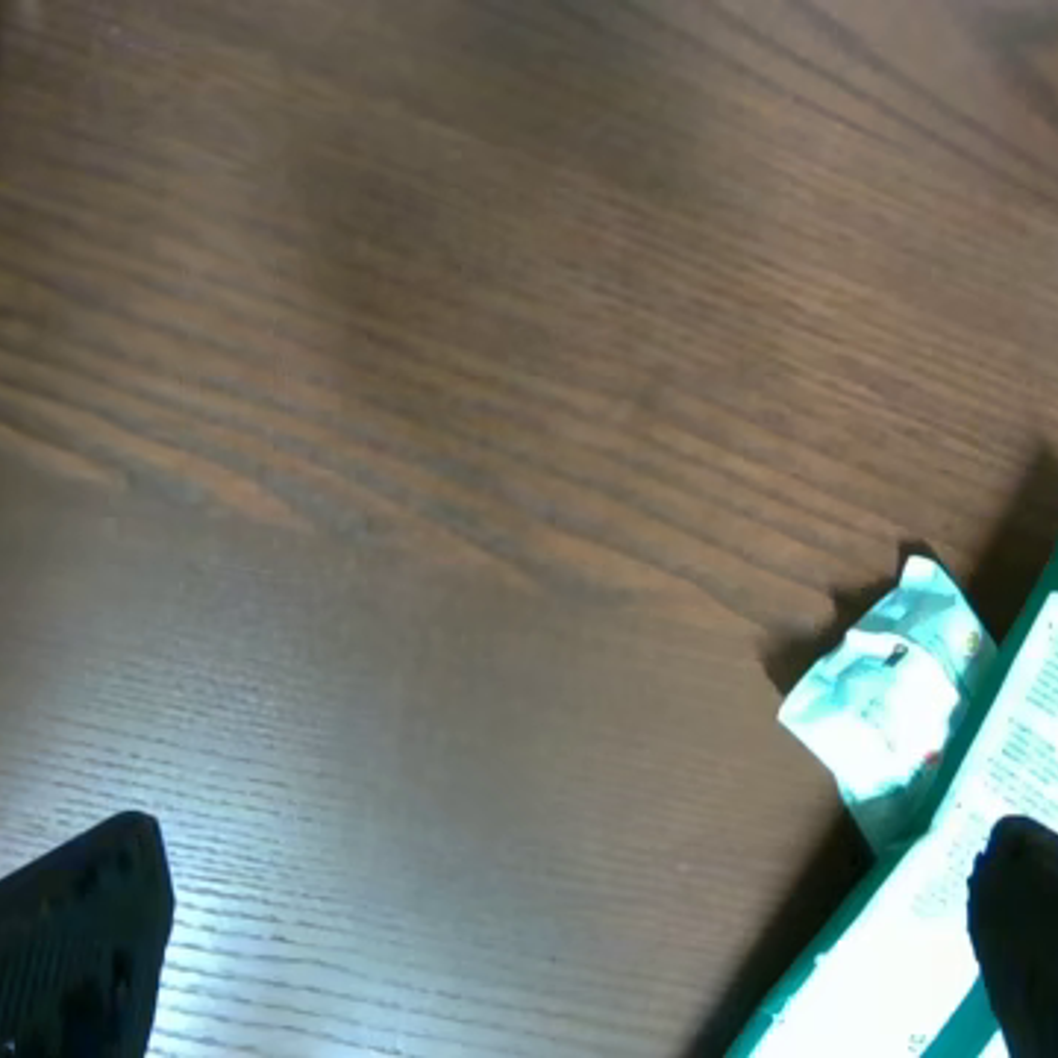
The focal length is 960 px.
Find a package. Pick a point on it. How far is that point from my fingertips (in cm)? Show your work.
Where the fingertips would meet: pixel (547, 867), depth ≈ 9.5 cm
Package: pixel (871, 709), depth ≈ 32.1 cm
Forward = object depth − fingertip depth = 32.1 − 9.5 = 22.6 cm
Right of the fingertips ≈ 10.7 cm
Down from the fingertips ≈ 2.7 cm
Distance = √(forward² + right² + down²) = √(22.6² + 10.7² + 2.7²) = 25.2 cm
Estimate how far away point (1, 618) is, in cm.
28.3
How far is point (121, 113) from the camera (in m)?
0.292
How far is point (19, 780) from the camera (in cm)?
28.4
